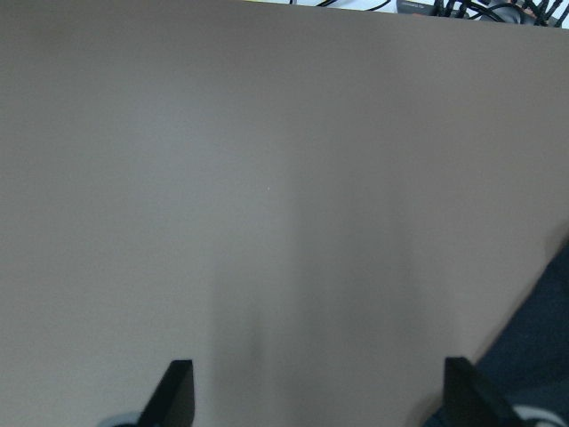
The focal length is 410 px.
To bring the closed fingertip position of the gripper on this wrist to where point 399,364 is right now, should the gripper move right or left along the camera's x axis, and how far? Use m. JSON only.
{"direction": "right", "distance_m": 0.064}

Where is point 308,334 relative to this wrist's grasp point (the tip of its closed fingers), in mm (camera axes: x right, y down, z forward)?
(2, 24, 121)

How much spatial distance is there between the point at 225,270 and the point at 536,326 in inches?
9.09

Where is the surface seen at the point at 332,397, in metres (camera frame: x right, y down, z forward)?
(0.028, 0.120, 0.268)

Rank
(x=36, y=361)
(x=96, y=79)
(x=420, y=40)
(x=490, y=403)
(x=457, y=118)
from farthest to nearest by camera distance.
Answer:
1. (x=420, y=40)
2. (x=457, y=118)
3. (x=96, y=79)
4. (x=36, y=361)
5. (x=490, y=403)

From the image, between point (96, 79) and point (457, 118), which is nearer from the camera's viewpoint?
point (96, 79)

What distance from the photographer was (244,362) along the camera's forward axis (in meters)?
0.27

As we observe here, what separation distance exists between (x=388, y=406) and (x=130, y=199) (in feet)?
0.76

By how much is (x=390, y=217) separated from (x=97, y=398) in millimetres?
238

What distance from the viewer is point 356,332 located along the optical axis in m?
0.29

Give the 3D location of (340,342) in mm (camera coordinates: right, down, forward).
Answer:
(36, 89, 282)

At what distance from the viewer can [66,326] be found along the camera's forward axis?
26.6 cm

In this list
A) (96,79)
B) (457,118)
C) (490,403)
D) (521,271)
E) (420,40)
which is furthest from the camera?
(420,40)

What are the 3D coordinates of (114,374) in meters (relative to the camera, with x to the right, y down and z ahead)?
(-0.110, 0.101, 0.258)

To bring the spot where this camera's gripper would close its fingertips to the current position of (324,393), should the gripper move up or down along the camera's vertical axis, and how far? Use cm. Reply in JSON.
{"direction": "down", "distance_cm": 5.9}

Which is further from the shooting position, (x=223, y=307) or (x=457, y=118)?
(x=457, y=118)

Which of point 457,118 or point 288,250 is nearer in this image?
point 288,250

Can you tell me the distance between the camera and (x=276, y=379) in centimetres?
26.8

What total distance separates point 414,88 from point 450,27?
97mm

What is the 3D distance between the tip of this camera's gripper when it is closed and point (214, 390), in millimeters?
129

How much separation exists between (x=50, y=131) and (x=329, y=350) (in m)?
0.27

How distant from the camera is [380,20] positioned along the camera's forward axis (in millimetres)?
412

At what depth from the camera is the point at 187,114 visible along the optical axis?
0.34m

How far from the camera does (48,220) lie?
29.3cm

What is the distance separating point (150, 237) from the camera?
0.30m

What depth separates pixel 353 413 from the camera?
10.44 inches
